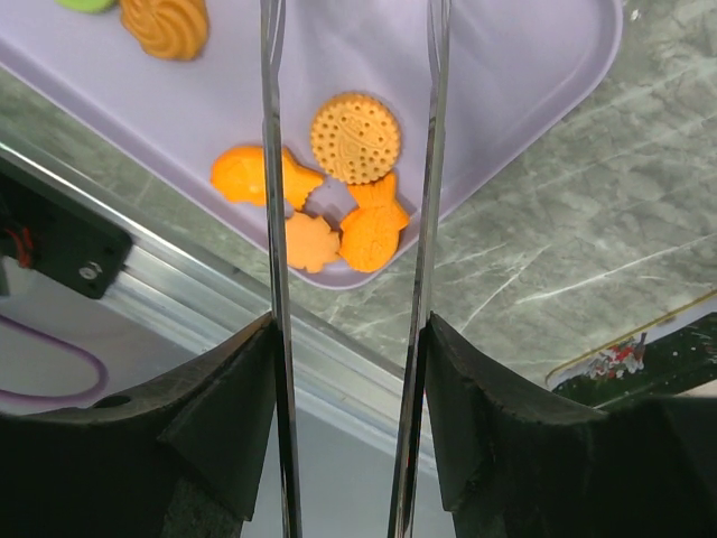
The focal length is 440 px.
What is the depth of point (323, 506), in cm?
49.3
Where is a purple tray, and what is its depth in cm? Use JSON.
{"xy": [531, 58], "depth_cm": 21.0}
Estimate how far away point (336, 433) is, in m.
0.409
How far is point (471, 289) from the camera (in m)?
0.298
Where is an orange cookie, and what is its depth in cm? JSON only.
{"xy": [354, 129], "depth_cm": 22.7}
